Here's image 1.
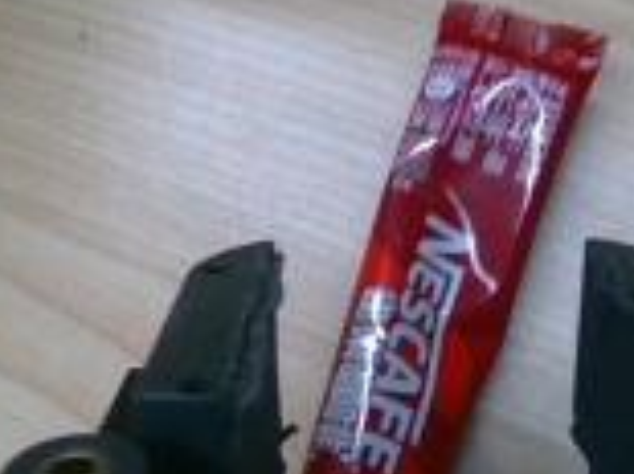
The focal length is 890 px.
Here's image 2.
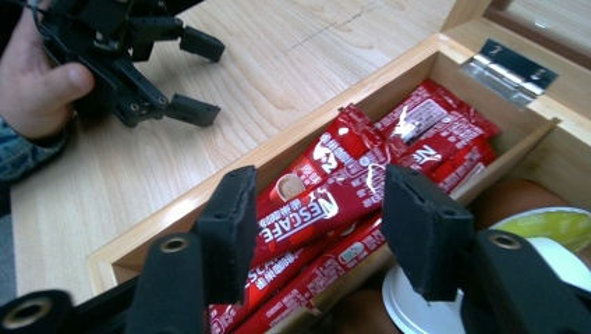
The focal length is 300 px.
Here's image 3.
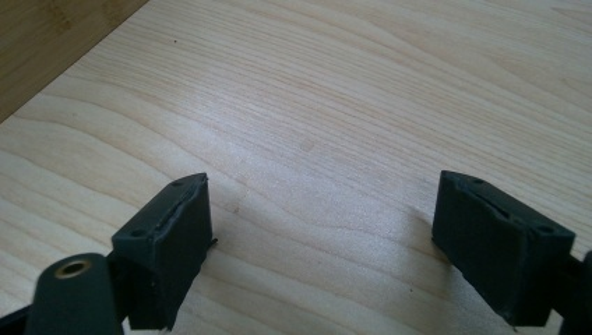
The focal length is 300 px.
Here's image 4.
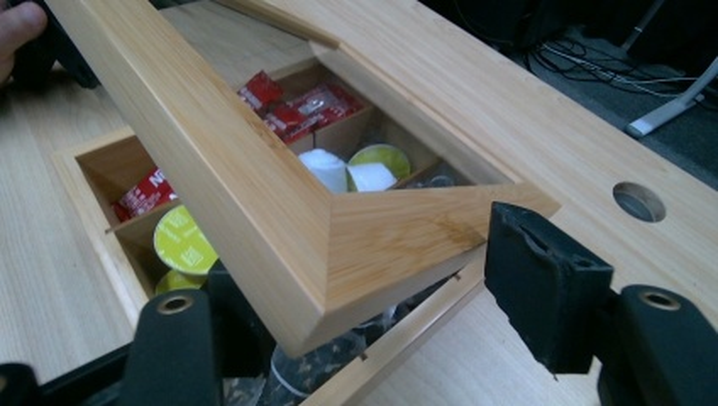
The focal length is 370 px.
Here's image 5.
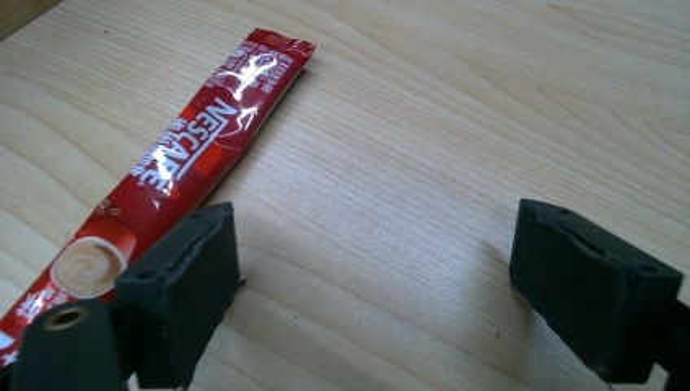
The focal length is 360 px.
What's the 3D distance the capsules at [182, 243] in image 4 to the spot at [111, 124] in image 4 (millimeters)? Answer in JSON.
{"estimate_mm": 226}
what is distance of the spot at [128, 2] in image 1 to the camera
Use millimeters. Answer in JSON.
{"estimate_mm": 174}
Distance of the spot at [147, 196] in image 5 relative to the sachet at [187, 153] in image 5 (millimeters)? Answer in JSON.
{"estimate_mm": 17}
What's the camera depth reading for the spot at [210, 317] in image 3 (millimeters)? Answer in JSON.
{"estimate_mm": 90}
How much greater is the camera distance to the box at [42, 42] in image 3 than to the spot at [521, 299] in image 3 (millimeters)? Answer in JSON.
{"estimate_mm": 68}
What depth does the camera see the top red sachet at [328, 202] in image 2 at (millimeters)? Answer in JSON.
{"estimate_mm": 140}
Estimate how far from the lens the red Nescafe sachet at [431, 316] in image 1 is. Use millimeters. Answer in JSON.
{"estimate_mm": 124}
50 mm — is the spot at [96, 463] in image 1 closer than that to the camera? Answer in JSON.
{"estimate": false}
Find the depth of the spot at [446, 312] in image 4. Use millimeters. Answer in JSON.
{"estimate_mm": 197}
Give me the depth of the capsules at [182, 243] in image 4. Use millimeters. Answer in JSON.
{"estimate_mm": 204}
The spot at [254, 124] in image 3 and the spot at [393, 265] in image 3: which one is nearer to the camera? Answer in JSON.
{"estimate": "spot at [393, 265] in image 3"}
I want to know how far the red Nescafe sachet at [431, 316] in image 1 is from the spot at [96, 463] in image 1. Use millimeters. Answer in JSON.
{"estimate_mm": 65}
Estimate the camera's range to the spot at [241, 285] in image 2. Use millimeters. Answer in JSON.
{"estimate_mm": 75}
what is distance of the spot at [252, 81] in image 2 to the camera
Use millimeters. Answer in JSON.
{"estimate_mm": 290}
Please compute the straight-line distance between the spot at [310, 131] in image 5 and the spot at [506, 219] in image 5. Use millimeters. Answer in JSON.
{"estimate_mm": 72}
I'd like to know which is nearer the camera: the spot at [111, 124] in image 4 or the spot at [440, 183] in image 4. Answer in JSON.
{"estimate": "spot at [440, 183] in image 4"}
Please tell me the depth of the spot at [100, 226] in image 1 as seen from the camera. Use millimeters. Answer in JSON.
{"estimate_mm": 153}
